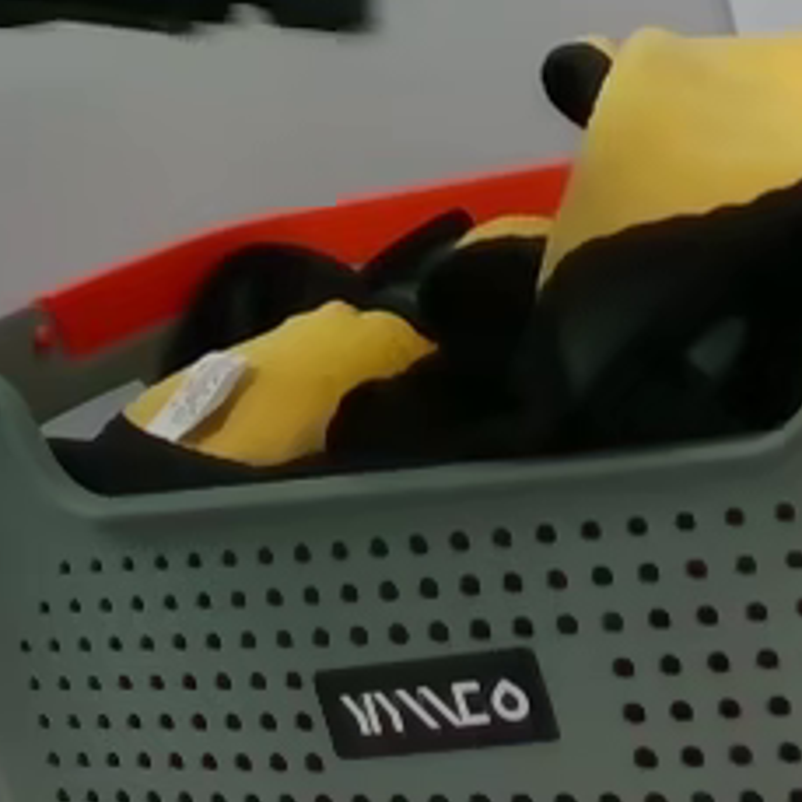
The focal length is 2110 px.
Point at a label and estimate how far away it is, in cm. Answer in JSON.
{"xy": [474, 702], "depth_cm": 48.0}
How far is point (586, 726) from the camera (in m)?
0.467
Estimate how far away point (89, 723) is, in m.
0.548
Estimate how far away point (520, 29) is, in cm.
84.0
